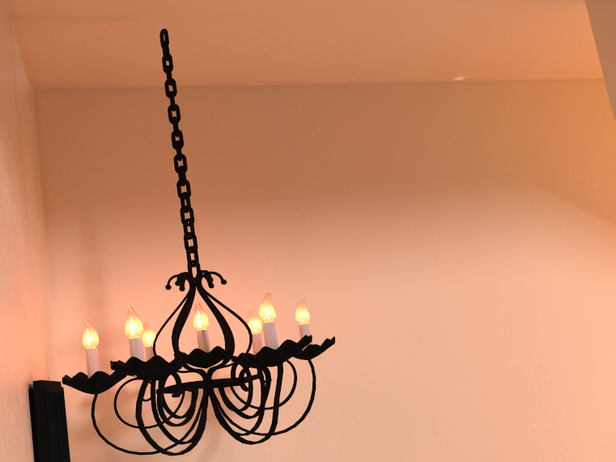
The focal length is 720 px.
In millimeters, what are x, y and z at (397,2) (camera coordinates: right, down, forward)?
(237, -602, 1919)

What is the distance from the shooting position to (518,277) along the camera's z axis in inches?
93.4

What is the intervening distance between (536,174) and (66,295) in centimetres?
159

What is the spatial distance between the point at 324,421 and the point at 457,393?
0.44 metres

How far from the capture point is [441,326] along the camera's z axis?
7.42 feet

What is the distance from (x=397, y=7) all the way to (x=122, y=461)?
1.44 meters

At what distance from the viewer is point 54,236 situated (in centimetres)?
204

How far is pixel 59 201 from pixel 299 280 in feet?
2.41

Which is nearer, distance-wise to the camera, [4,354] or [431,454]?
[4,354]

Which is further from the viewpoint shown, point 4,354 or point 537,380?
point 537,380

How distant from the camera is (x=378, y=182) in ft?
7.66

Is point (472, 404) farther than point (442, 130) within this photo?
No

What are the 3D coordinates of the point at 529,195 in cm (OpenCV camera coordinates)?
(76, -12, 246)

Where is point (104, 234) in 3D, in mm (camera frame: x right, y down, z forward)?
(-589, 10, 2076)

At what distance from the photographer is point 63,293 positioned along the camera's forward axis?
2.01 m

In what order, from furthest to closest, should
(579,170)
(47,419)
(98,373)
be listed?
1. (579,170)
2. (98,373)
3. (47,419)

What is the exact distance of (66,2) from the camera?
171 cm

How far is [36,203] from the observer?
1.89 meters

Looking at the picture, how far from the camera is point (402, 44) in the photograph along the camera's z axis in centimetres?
218

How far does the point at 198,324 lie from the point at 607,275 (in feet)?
5.00

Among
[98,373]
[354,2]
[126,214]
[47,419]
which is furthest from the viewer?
[126,214]

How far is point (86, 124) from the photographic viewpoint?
2.15 m

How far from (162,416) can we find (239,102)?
1.15 meters
